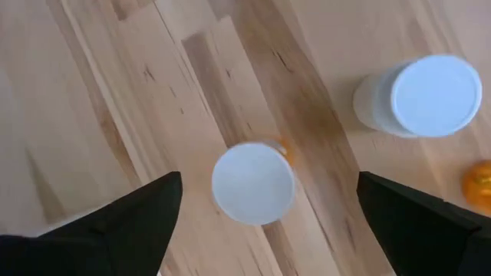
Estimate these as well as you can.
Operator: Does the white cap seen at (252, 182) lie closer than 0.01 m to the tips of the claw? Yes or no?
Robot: No.
